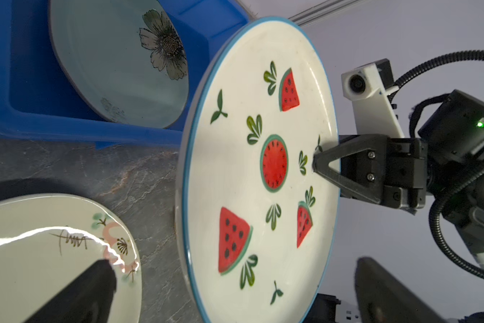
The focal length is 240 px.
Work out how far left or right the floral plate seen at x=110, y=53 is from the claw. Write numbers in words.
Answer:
Fourteen centimetres to the left
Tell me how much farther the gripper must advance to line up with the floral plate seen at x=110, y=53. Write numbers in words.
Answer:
Twenty-four centimetres
